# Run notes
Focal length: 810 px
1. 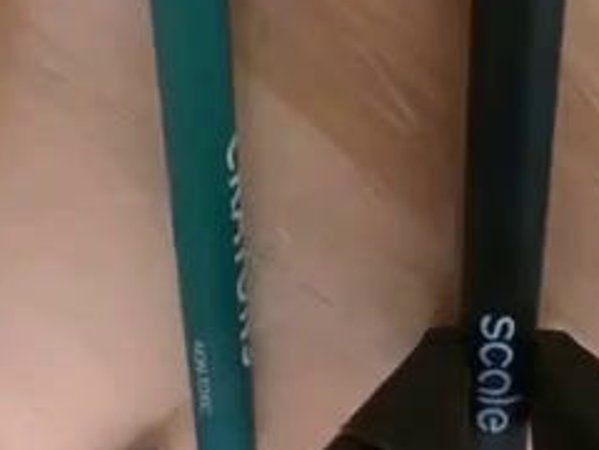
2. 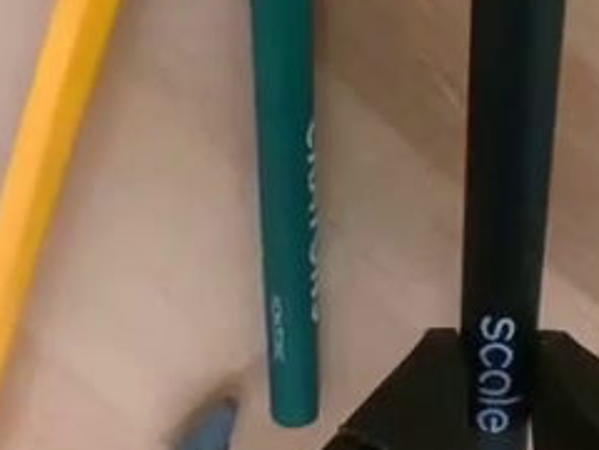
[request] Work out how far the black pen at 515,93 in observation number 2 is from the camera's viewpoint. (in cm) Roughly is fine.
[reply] 8
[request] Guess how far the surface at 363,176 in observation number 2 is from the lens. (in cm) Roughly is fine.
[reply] 12
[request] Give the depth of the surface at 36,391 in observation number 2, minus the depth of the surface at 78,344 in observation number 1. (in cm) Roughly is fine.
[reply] 3
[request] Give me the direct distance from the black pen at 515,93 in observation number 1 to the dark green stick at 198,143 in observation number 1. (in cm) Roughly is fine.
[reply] 3
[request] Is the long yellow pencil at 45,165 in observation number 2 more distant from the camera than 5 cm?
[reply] yes
